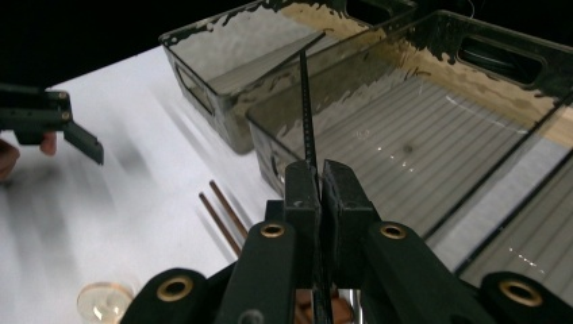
distance from camera to the surface at (120, 211)?
(A) 14.9 centimetres
(B) 27.1 centimetres
(C) 8.2 centimetres
(D) 4.5 centimetres
B
distance from camera to the surface at (196, 68)?
(A) 38.0 centimetres
(B) 23.6 centimetres
A
distance from camera to the surface at (547, 127)?
(A) 23.8 centimetres
(B) 16.2 centimetres
(C) 7.5 centimetres
(D) 11.1 centimetres
A
distance from camera to the surface at (200, 143)?
(A) 19.2 centimetres
(B) 32.1 centimetres
(C) 53.6 centimetres
(D) 89.4 centimetres
B
distance from camera to the surface at (160, 93)?
(A) 59.6 centimetres
(B) 39.2 centimetres
B
distance from camera to the surface at (549, 191)?
(A) 14.0 centimetres
(B) 4.6 centimetres
(C) 8.0 centimetres
(D) 24.4 centimetres
D
distance from camera to the surface at (522, 50)?
(A) 55.0 centimetres
(B) 27.7 centimetres
(C) 14.0 centimetres
B
